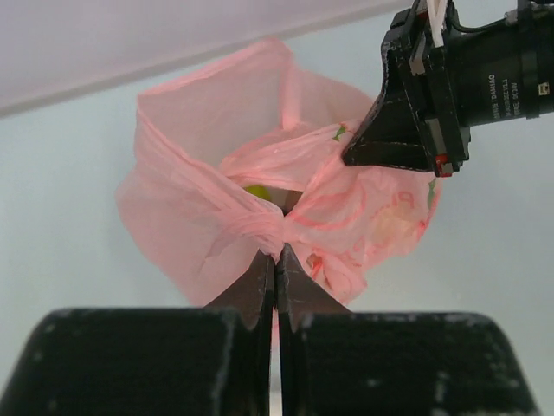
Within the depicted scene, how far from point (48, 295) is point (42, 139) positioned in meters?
0.237

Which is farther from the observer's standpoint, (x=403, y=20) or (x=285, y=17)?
(x=285, y=17)

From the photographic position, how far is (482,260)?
0.409 m

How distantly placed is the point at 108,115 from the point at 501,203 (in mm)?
568

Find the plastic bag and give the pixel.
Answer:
(216, 208)

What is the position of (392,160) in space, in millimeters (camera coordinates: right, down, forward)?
(88, -38, 264)

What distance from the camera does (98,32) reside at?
0.467 m

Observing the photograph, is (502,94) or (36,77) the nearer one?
(502,94)

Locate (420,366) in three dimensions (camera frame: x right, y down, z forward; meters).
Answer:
(0.013, 0.015, 0.031)

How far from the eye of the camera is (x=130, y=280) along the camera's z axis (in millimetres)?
418

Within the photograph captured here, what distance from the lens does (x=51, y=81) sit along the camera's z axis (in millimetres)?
510

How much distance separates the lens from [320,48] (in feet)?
1.760

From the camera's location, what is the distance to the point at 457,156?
0.215 meters

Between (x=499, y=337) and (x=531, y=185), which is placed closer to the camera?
(x=499, y=337)

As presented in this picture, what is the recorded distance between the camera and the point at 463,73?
0.190m

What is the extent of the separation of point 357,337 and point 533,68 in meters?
0.207

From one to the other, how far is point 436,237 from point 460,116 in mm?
255

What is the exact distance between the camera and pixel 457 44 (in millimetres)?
193
